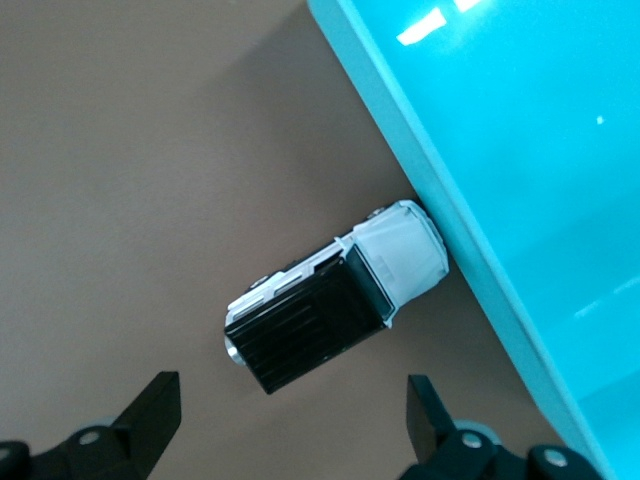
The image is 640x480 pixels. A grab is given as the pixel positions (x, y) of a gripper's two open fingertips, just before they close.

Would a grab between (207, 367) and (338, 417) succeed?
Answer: No

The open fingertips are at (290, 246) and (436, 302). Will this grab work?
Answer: Yes

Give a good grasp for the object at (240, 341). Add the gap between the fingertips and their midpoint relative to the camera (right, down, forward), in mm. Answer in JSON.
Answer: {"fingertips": [[307, 237], [378, 340]], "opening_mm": 72, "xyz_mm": [12, 27, 220]}

